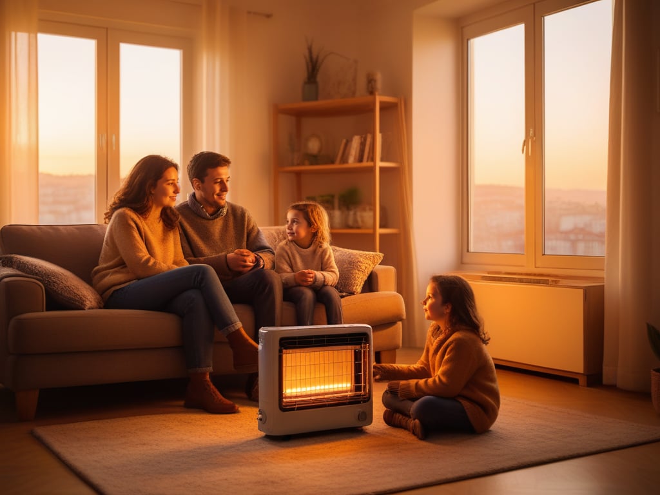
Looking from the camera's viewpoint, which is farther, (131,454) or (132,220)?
(132,220)

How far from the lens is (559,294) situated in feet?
12.6

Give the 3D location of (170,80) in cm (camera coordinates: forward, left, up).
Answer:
(498, 103, 108)

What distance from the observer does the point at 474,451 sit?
246cm

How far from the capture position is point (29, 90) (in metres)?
4.18

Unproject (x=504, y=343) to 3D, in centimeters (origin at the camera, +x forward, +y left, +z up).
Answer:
(417, -94, -52)

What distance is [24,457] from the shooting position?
241cm

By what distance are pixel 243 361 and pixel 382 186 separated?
2.37 meters

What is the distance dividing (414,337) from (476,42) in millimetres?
1968

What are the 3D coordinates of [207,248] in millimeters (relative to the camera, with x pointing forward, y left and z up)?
(3641, 577, -5)

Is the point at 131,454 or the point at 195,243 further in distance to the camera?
the point at 195,243

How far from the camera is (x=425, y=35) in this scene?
5020 millimetres

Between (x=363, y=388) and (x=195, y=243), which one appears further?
(x=195, y=243)

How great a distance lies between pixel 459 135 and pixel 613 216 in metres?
1.68

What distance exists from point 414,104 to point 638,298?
6.63ft

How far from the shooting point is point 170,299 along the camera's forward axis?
320 centimetres

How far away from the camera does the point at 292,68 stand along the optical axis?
5325 mm

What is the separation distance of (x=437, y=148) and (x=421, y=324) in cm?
116

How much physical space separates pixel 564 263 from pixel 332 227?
5.00ft

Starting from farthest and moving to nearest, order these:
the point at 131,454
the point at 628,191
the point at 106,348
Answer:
the point at 628,191 > the point at 106,348 > the point at 131,454

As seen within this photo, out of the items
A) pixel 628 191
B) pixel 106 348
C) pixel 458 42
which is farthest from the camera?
pixel 458 42

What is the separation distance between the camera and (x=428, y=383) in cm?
262

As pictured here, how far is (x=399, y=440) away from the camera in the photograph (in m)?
2.60
